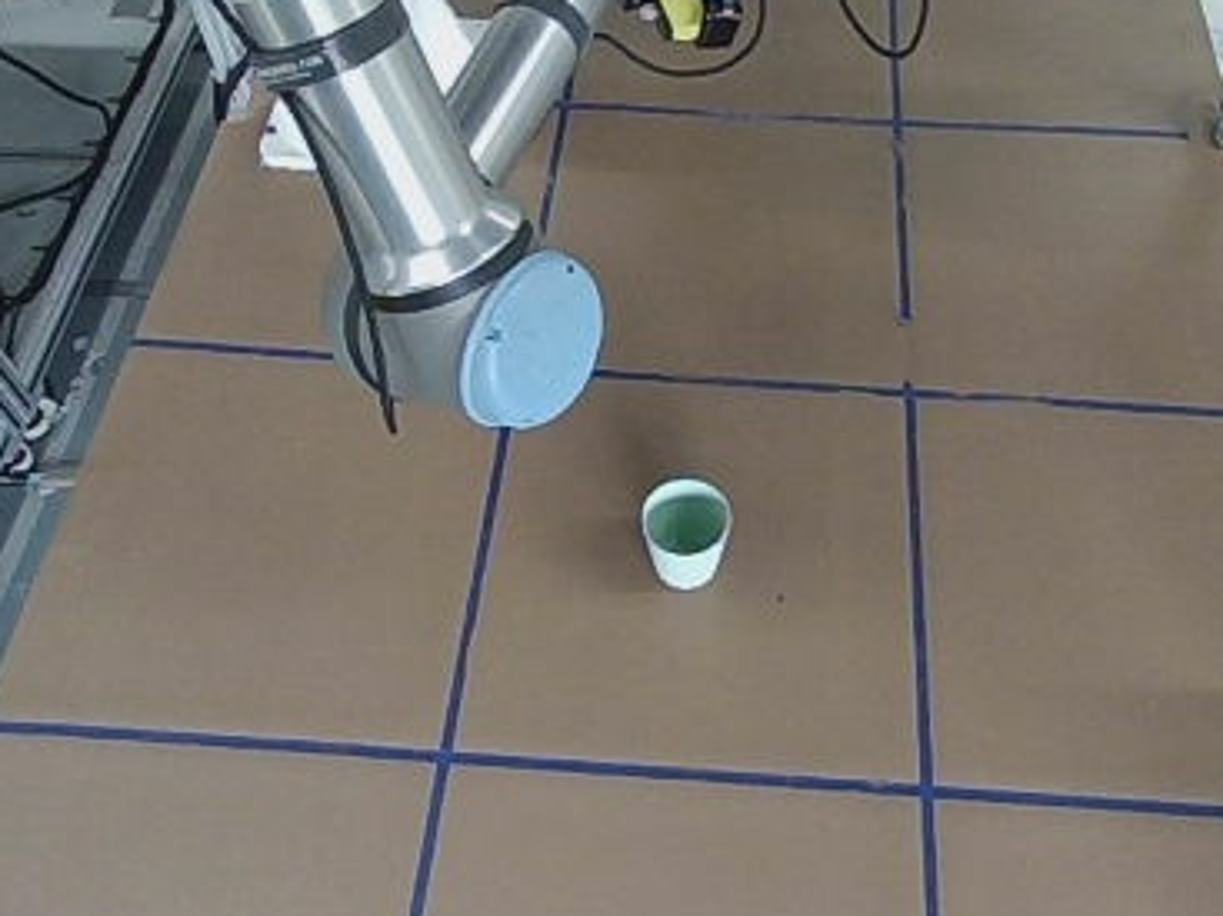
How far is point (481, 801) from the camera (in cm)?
100.1
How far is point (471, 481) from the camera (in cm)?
117.9
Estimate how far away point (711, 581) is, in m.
1.115
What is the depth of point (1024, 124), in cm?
146.3
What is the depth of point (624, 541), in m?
1.139
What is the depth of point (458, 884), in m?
0.965
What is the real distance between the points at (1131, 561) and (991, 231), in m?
0.418
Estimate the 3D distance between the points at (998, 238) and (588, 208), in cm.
45.7
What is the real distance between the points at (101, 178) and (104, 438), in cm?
144.6
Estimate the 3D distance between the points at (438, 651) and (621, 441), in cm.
26.8
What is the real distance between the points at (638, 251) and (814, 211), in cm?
20.6
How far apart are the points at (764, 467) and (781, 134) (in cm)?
47.1
